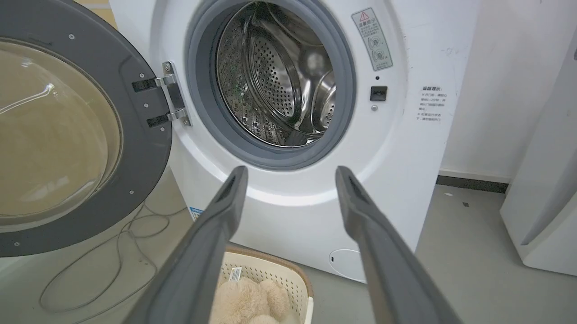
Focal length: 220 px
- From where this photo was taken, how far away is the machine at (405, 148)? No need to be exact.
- Around 33 cm
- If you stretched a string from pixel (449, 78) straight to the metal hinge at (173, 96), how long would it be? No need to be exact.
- Around 49 cm
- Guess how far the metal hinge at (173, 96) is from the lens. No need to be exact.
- Around 47 cm
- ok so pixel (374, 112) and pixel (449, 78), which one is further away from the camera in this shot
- Pixel (374, 112)
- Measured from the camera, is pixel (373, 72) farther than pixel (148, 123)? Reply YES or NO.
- NO
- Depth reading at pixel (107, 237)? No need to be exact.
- Around 79 cm
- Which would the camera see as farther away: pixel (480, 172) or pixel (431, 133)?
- Pixel (480, 172)
